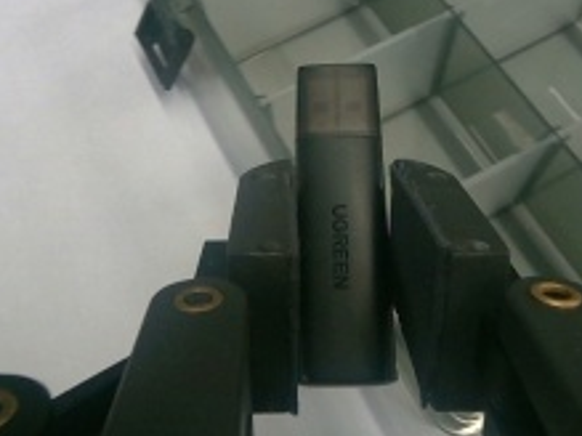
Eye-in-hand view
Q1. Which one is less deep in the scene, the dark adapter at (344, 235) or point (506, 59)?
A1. the dark adapter at (344, 235)

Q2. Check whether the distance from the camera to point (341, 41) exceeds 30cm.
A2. no

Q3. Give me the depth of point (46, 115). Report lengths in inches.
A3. 8.4in

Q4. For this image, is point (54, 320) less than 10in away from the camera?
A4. yes

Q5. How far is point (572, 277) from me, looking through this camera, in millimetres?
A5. 173mm

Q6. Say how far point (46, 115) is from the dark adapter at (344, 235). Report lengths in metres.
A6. 0.159m

